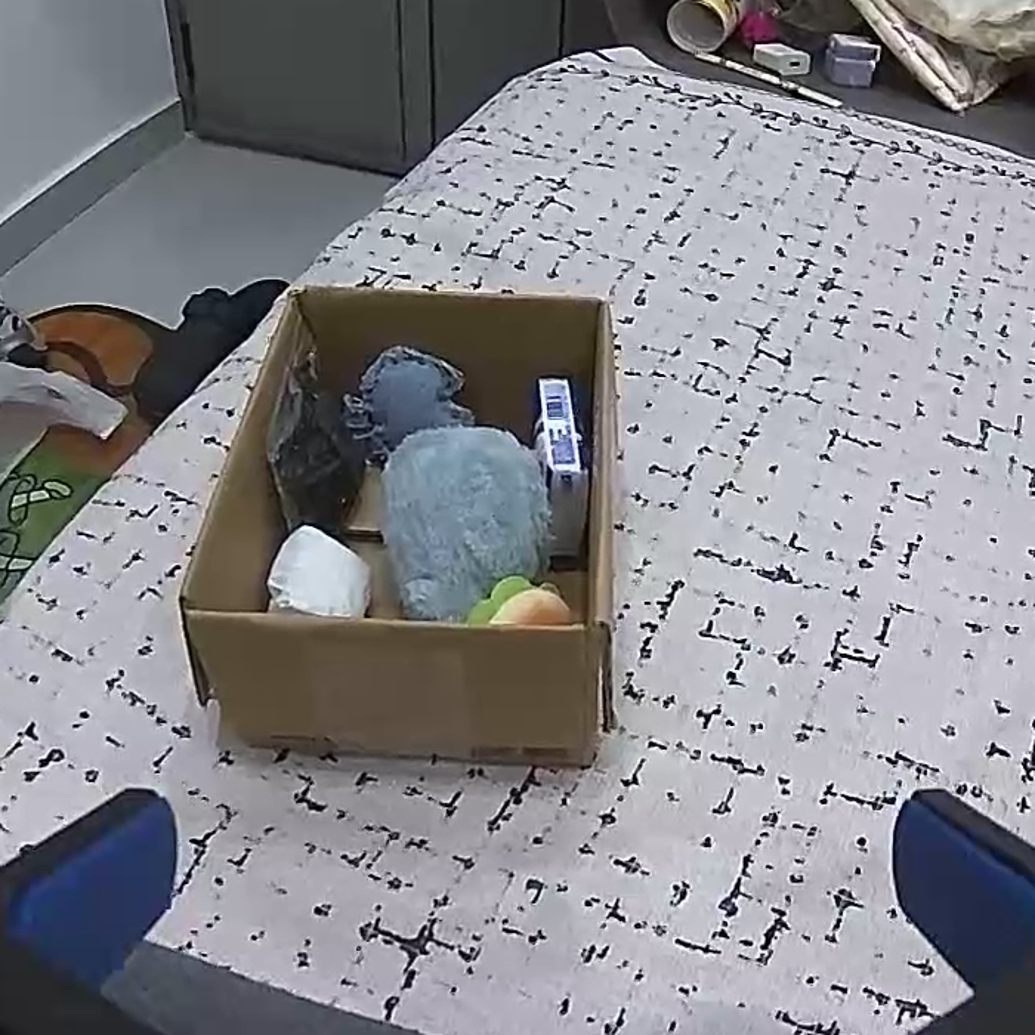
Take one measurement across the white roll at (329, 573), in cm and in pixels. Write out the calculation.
Physical span ≈ 4.3 cm
Edge pixels: (271, 567), (371, 578)
Span in the image = √((371 − 271)² + (578 − 567)²) = 101 px
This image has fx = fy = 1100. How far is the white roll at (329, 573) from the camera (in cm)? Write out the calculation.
Depth = focal length × physical span / span in the image = 1100 × 4.3 / 101 = 46.8 cm
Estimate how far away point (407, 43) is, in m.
1.516
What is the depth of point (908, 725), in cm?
43.8
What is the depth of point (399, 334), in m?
0.518
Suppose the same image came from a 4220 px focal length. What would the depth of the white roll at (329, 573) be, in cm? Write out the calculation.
Depth = focal length × physical span / span in the image = 4220 × 4.3 / 101 = 179.7 cm
